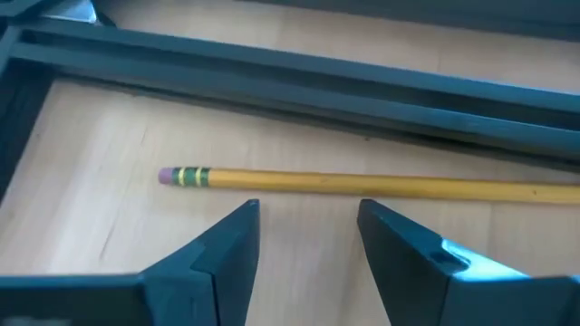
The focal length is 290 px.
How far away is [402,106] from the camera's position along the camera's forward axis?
0.325 feet

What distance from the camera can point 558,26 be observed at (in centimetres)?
11.2

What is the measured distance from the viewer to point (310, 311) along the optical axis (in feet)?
0.334

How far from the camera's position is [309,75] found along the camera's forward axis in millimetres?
106

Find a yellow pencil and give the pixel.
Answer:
(363,184)

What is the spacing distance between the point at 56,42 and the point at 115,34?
30 millimetres

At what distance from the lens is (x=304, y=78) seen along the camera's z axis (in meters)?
0.106

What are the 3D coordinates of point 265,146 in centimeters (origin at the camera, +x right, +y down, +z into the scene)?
(-0.9, -0.7, 11.9)

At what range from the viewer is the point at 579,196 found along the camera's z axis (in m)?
0.099

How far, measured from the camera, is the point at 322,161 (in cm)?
11.5

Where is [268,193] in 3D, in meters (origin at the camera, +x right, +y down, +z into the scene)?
(-0.008, 0.012, 0.114)

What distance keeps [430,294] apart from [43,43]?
0.561ft

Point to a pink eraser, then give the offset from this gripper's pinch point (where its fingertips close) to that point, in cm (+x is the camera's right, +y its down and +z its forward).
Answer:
[167, 177], offset (-5.8, -1.3, 0.6)

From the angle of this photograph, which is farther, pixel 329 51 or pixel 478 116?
pixel 329 51

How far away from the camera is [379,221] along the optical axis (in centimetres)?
8.9

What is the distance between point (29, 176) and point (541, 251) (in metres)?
0.202

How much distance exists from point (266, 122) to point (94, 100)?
3.21 inches

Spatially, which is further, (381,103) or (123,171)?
(123,171)
